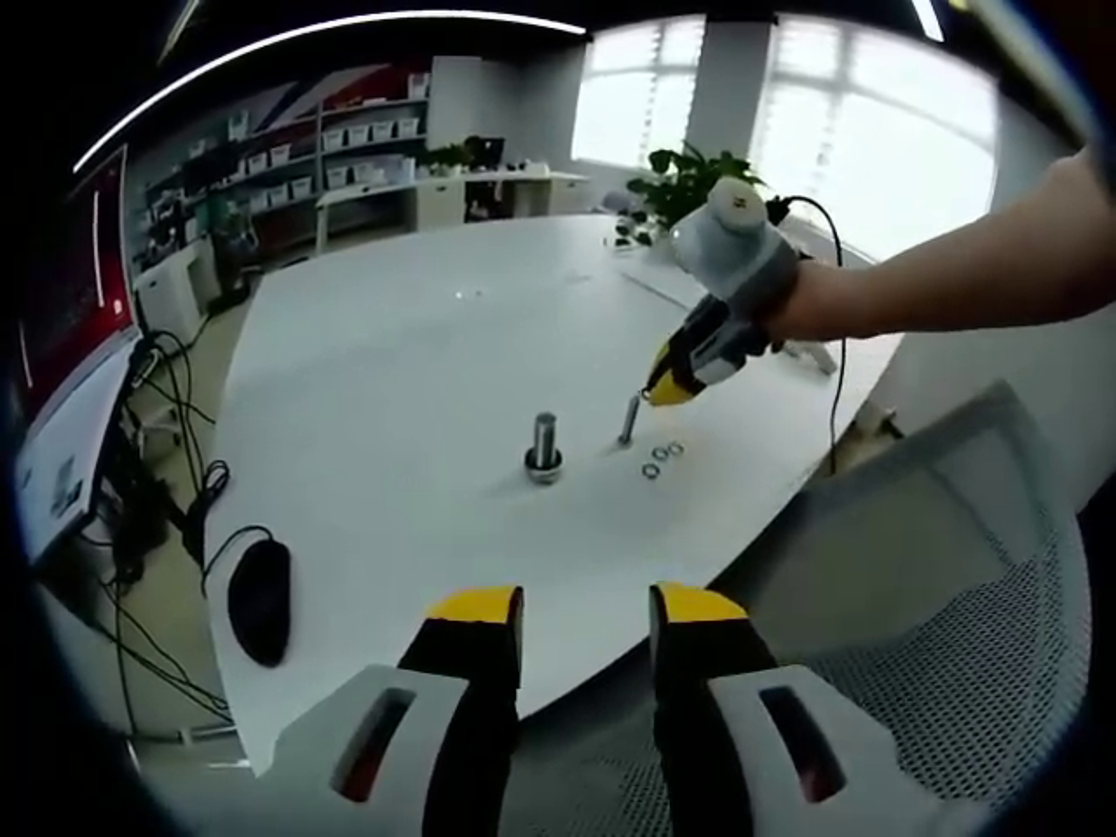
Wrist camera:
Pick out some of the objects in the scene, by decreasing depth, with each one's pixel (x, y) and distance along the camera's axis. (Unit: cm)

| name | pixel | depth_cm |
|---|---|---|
| white storage bin | [337, 176] | 328.2 |
| white desk | [543, 201] | 296.2 |
| green potted plant | [680, 183] | 84.8 |
| white desk | [422, 419] | 38.1 |

